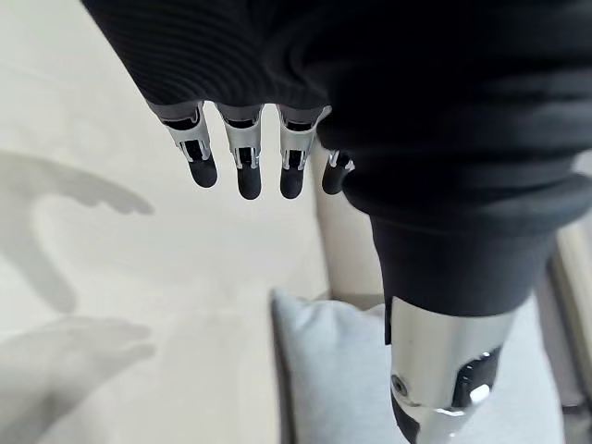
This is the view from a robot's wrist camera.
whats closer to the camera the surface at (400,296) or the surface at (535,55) The surface at (535,55)
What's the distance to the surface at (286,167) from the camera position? 6.5 inches
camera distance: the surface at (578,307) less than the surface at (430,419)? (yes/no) No
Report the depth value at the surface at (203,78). 3.0 inches
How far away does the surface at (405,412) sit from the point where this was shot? 3.4 inches
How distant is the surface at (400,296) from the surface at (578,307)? 23.5 inches
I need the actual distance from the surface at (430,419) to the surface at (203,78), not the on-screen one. 4.7 inches
